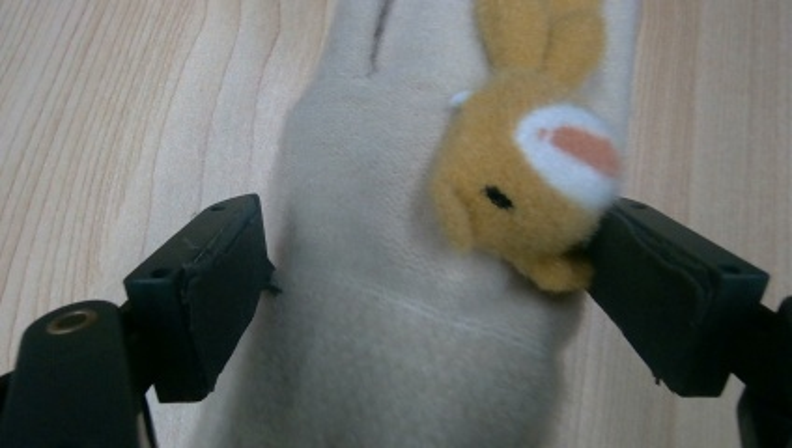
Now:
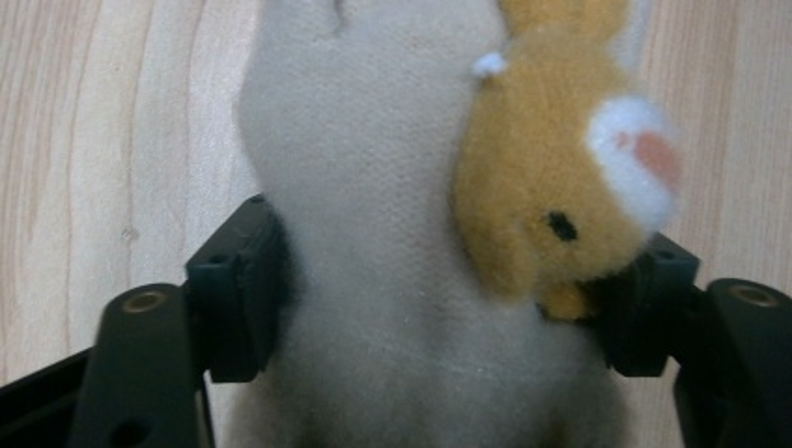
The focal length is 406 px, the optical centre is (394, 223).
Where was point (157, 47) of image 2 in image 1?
[235, 74]
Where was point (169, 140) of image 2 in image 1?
[237, 145]
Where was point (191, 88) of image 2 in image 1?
[258, 106]
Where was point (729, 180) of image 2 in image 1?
[694, 198]
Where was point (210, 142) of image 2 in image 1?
[269, 148]
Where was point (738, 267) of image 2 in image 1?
hidden
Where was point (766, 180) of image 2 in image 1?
[725, 200]
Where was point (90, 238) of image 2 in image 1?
[165, 218]
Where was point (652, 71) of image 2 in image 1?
[629, 110]
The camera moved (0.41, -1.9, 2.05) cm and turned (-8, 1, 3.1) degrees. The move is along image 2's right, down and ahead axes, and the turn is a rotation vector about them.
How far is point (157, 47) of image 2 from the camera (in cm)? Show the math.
Same point in image 1: (235, 74)
Lens distortion: small
Corrected for the turn = (235, 74) rotated by (8, -1, -3.1) degrees = (206, 14)
Parallax in x = 206 - 157 = 49 px
Pixels from centre = 206 - 394 = -188 px
Depth = (focal length × move right - pixels from centre × move ahead) / parallax = (406 × 0.41 - (-188) × 2.05) / 49 = (166.46 - (-385.4)) / 49 = 551.86 / 49 = 11.3 cm
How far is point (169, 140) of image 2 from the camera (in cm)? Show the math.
Same point in image 1: (237, 145)
Lens distortion: small
Corrected for the turn = (237, 145) rotated by (8, -1, -3.1) degrees = (217, 93)
Parallax in x = 217 - 169 = 48 px
Pixels from centre = 217 - 394 = -177 px
Depth = (focal length × move right - pixels from centre × move ahead) / parallax = (406 × 0.41 - (-177) × 2.05) / 48 = (166.46 - (-362.85)) / 48 = 529.31 / 48 = 11.0 cm
